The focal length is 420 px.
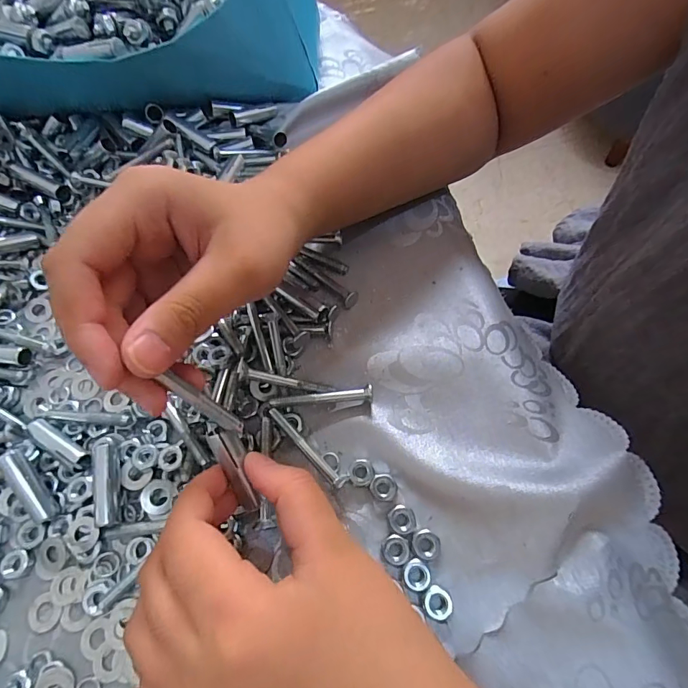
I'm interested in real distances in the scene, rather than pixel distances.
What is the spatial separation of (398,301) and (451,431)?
8.6 centimetres

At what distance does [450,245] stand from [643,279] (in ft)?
0.366

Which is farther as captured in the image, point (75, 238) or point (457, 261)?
point (457, 261)

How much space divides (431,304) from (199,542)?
0.184 metres

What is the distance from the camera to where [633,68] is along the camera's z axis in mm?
246

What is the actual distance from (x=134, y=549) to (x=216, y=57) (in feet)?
0.992

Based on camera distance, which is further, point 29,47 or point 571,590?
point 29,47

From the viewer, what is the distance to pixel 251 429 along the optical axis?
230mm

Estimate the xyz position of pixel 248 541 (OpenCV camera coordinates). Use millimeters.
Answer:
(-48, 99, 207)

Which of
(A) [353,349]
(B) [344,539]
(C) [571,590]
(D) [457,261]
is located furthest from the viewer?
(D) [457,261]

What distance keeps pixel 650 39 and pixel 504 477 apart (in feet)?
0.841

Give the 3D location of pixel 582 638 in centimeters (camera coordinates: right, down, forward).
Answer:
(10.5, 12.9, 18.2)

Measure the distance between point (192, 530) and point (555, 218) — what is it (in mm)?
1366

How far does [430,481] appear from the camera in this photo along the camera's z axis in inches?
8.40

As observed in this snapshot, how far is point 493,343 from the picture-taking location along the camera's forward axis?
24.6cm

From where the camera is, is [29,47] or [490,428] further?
[29,47]

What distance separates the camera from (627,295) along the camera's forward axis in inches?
9.72

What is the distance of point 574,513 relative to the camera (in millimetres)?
200

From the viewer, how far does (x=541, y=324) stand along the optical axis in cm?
38.5

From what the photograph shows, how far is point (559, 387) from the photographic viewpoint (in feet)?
0.811

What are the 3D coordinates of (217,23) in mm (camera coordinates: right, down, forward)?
(-80, -202, 262)

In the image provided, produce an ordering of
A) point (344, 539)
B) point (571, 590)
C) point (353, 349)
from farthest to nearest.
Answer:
point (353, 349), point (571, 590), point (344, 539)

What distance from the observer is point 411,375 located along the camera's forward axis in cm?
23.9
